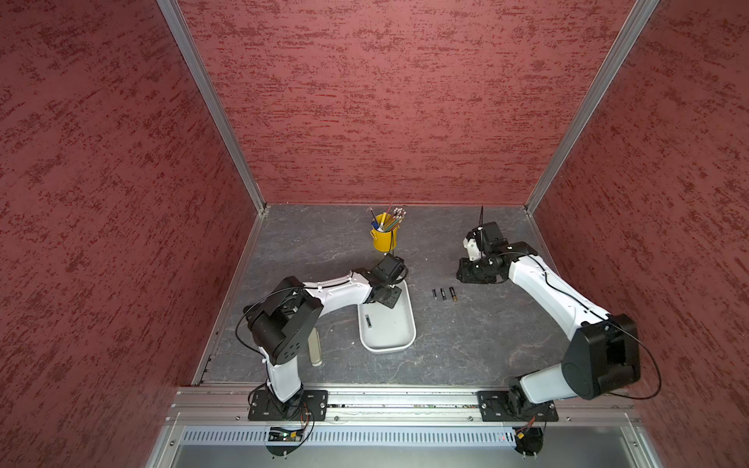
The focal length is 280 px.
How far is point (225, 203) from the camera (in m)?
1.006
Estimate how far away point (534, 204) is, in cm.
123.5
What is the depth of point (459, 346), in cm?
86.1
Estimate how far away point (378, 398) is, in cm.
77.0
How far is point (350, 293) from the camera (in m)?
0.598
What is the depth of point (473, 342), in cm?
86.8
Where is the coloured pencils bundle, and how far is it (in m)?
(389, 221), 1.006 m
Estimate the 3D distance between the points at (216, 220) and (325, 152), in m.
0.444
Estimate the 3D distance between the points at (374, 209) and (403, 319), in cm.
51.5
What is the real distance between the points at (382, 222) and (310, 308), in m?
0.601
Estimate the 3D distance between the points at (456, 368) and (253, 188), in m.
1.009
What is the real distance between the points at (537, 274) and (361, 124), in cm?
72.2
